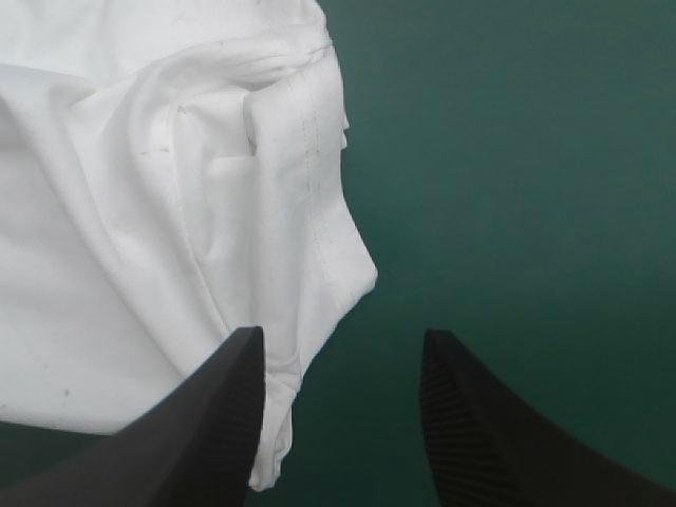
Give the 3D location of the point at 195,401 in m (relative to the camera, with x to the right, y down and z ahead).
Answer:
(-0.023, 0.028, 0.086)

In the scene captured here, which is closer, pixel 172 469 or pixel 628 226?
pixel 172 469

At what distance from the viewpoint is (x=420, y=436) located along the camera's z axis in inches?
10.37

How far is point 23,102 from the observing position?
8.59 inches

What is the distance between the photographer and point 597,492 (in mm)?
62

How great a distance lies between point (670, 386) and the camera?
10.38 inches

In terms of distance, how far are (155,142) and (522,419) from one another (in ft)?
0.621

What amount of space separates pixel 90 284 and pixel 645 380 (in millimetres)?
272

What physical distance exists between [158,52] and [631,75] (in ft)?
0.725

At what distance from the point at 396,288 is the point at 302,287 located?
52 mm

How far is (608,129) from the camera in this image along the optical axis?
9.95 inches

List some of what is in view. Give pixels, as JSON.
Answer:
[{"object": "stitched hem", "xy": [311, 137]}]

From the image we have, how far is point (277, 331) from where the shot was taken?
0.717ft

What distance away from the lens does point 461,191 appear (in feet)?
0.831

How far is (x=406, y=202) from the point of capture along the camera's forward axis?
0.829ft

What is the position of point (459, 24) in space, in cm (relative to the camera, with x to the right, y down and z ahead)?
(5.8, -9.6, 24.7)
